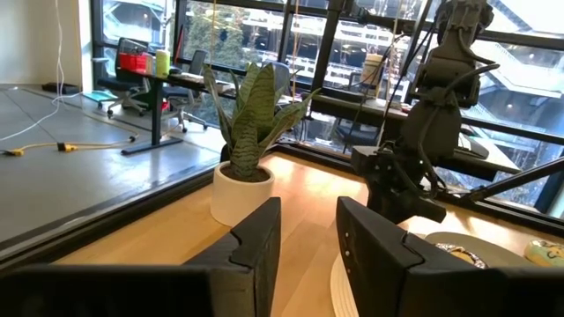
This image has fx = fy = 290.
[request] How much greater is the camera distance to the point at x=50, y=40 than to the point at x=180, y=248?
Options: 3.48 m | 6.26 m | 1.93 m | 1.07 m
[reply] 3.48 m
[request] how far away is the point at x=538, y=93 from the camera in this shot
Options: 2.58 m | 1.30 m | 5.11 m
[reply] 2.58 m
[request] Is it the case that the point at x=72, y=208 is closer to the camera than the point at x=523, y=73?
Options: Yes | No
[reply] Yes
[request] In this image, is the point at x=511, y=150 over 1.9 m away from the camera?
Options: No | Yes
[reply] Yes
[request] How far does the point at x=516, y=93 lie from the point of view of this shot?
Options: 1.67 m | 2.63 m | 1.06 m | 0.67 m
[reply] 2.63 m
